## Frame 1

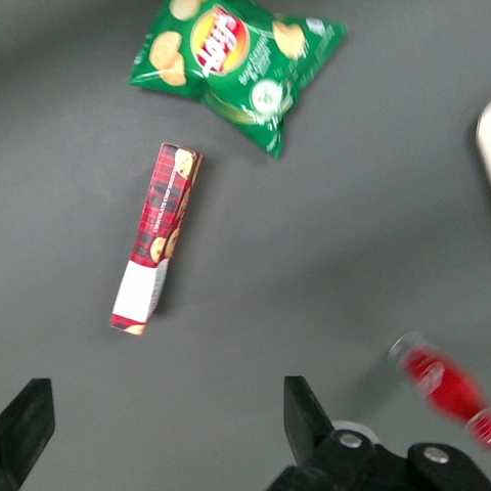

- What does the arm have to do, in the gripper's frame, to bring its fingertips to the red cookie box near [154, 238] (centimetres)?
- Move 3.2 centimeters to the left, 1.5 centimeters up and 31.1 centimeters forward.
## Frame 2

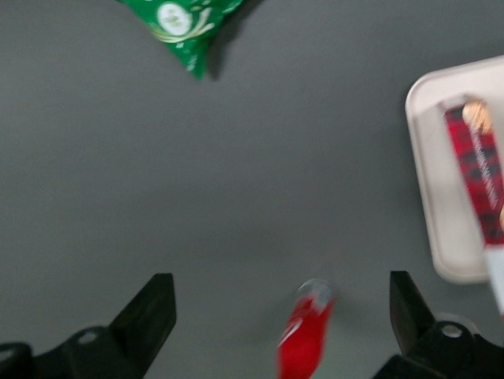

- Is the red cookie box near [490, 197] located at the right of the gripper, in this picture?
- Yes.
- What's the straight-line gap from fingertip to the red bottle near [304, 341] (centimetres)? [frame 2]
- Something like 30.2 centimeters.
